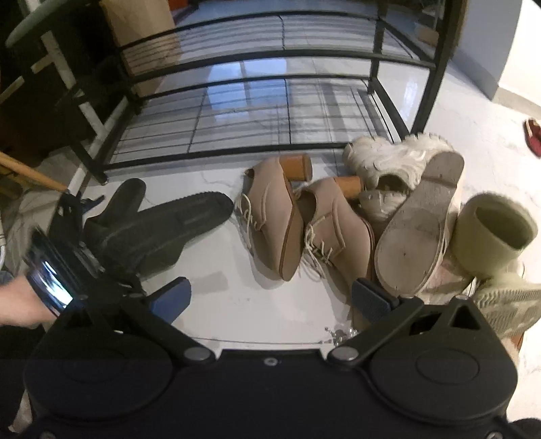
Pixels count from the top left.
how far away is the cardboard box near (142, 30) from the camera in this shot
1) 81 inches
2) 23 inches
3) 150 inches
4) 43 inches
Answer: 2
Taking 8 inches as the threshold, is pixel (279, 190) beyond it from the camera?
1) Yes
2) No
Answer: 1
Tell me how far into the scene pixel (168, 368) sits, measured from the camera.
1) 2 inches
2) 4 inches
3) 7 inches
Answer: 1
As seen in the photo, which lies farther from the camera: pixel (220, 343) or pixel (100, 398)?
1) pixel (100, 398)
2) pixel (220, 343)
Answer: 2
So how far away from us is pixel (223, 182) in this picture?
1) 21 inches
2) 45 inches
Answer: 1
Range to pixel (281, 331)?
1) 27 inches
2) 96 inches
3) 15 inches
4) 51 inches
Answer: 3
